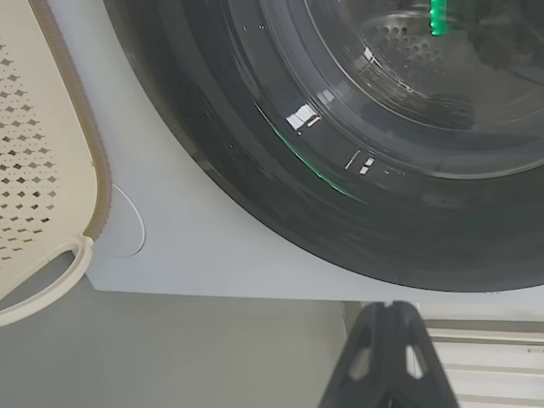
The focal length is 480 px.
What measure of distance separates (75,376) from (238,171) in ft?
1.18

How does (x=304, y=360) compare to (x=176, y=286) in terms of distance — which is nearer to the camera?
(x=176, y=286)

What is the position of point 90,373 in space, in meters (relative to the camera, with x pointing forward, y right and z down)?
(0.615, -0.207, 0.200)

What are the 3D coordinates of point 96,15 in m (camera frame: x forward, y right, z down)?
(0.410, -0.128, -0.142)

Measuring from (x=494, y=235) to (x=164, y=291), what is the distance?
368 millimetres

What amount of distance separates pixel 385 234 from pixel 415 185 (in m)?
0.04

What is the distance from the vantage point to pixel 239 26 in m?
0.35

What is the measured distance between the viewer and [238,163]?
38.2 cm

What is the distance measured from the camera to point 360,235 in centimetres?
37.5

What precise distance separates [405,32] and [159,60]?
0.18m

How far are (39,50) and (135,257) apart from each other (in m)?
0.21

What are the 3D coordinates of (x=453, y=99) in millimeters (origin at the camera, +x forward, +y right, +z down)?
(350, 137, -81)

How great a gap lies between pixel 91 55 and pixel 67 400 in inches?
14.93

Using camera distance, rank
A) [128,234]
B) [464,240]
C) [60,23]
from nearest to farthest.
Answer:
[464,240]
[60,23]
[128,234]

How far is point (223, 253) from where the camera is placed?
1.632 feet

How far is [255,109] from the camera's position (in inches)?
14.35

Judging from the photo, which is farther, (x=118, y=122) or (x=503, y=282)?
(x=118, y=122)

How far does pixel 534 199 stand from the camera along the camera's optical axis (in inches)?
12.24

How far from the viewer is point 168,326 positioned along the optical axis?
0.74 m

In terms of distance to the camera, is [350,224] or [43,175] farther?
[43,175]

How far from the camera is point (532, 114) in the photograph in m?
0.32

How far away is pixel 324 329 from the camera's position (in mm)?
1300

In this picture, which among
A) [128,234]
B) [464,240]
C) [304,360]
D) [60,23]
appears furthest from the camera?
[304,360]
